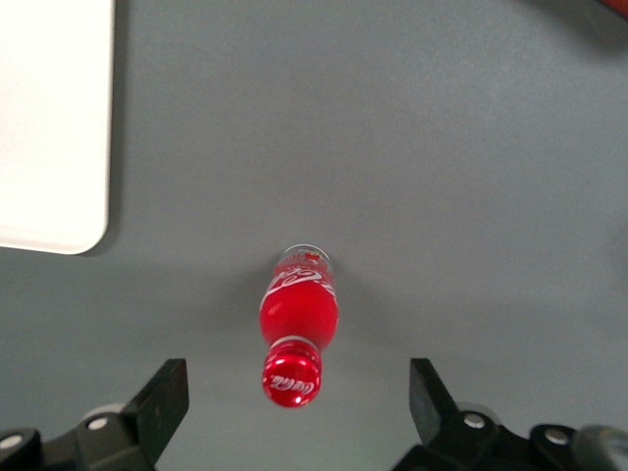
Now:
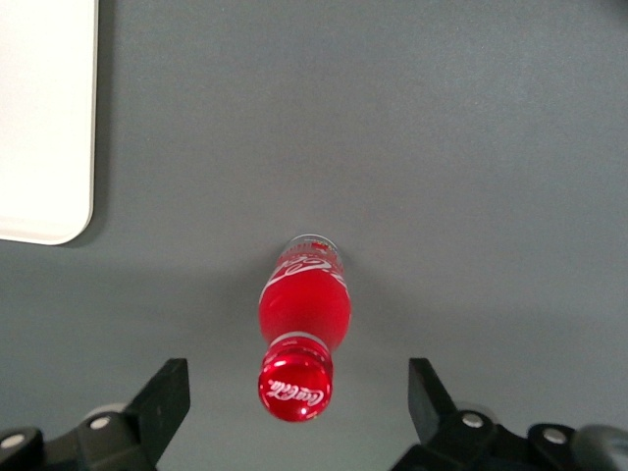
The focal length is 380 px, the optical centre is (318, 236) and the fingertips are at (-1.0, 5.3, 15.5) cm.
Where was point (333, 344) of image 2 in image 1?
[322, 345]
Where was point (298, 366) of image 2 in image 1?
[294, 364]
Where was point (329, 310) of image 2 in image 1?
[319, 317]
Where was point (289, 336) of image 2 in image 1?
[287, 339]
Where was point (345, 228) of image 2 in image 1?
[335, 238]
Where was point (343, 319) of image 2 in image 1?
[331, 324]
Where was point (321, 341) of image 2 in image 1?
[312, 344]
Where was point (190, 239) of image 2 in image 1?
[195, 248]
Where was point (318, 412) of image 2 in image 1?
[310, 400]
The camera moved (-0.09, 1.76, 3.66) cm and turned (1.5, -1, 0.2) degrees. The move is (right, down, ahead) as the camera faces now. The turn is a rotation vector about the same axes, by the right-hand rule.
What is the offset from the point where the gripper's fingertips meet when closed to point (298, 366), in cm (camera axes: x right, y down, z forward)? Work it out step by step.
Same point in image 1: (294, 364)
Lens distortion: small, but the parallax is too slight for a reliable depth
Depth ≈ 14.1 cm
Right of the camera = (x - centre x) * depth / focal length = (298 - 318) * 14.1 / 380 = -0.7 cm
Down from the camera = (y - centre y) * depth / focal length = (366 - 236) * 14.1 / 380 = 4.8 cm
From the fingertips = (right, down, depth) - fingertips = (-0.7, 4.8, 14.1) - (-1.0, 5.3, 15.5) = (0.3, -0.5, -1.4) cm
If I closed now, would that point be between the fingertips? yes
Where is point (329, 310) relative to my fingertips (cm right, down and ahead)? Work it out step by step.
Same point in image 1: (319, 317)
Lens distortion: small
Corrected for the turn = (319, 317) rotated by (-1.5, 1, -0.2) degrees = (326, 327)
Shift in y = 327 - 310 = 17 px
Pixels from centre = 327 - 236 = 91 px
Depth = (focal length * move down - pixels from centre * move ahead) / shift = (380 * 1.76 - 91 * 3.66) / 17 = (668.8 - 333.06) / 17 = 335.74 / 17 = 19.7 cm
Right of the camera = (x - centre x) * depth / focal length = (329 - 318) * 19.7 / 380 = 0.6 cm
Down from the camera = (y - centre y) * depth / focal length = (310 - 236) * 19.7 / 380 = 3.8 cm
From the fingertips = (right, down, depth) - fingertips = (0.6, 3.8, 19.7) - (-1.0, 5.3, 15.5) = (1.6, -1.5, 4.2) cm
If I closed now, would that point be between the fingertips? no
